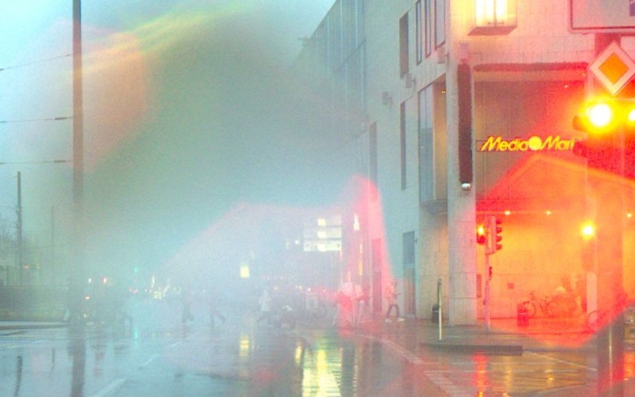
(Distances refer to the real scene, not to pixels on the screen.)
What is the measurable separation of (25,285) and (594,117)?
72.1 ft

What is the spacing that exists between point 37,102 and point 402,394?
24.7m

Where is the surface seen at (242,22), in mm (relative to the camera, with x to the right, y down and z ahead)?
(-3443, -7658, 59471)

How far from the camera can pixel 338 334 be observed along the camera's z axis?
59821mm

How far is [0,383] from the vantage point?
41.4m

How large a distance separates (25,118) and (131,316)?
8661mm

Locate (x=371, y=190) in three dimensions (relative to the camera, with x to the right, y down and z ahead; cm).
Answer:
(245, -33, 6006)

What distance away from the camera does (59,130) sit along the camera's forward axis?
139 ft

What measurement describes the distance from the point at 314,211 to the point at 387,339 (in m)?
6.60

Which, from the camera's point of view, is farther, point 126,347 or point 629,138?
point 629,138

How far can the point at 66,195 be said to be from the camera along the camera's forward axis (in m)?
42.3

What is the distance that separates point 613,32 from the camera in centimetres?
1394

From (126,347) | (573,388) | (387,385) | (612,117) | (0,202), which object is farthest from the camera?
(387,385)

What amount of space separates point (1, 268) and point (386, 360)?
75.4 ft

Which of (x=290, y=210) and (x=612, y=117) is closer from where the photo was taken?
(x=612, y=117)

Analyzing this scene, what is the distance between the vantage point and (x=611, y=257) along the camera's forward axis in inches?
1931

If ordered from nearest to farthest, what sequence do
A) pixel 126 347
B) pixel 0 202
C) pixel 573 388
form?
pixel 573 388
pixel 0 202
pixel 126 347

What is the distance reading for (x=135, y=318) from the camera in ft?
154

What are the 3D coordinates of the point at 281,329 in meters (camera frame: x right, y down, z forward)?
(-1.67, 5.79, 59.84)

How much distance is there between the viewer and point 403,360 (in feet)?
196

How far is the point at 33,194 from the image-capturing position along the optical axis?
42.0m

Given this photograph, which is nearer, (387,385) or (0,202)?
(0,202)

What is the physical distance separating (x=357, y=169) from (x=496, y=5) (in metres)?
46.0
